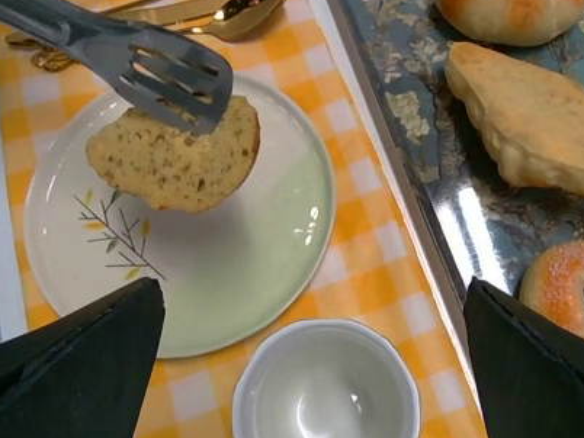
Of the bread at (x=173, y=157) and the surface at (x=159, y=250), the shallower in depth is the bread at (x=173, y=157).
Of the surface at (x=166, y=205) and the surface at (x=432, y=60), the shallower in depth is the surface at (x=166, y=205).
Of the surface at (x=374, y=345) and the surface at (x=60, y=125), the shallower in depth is the surface at (x=374, y=345).
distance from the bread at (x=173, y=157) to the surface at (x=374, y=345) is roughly 139 millimeters
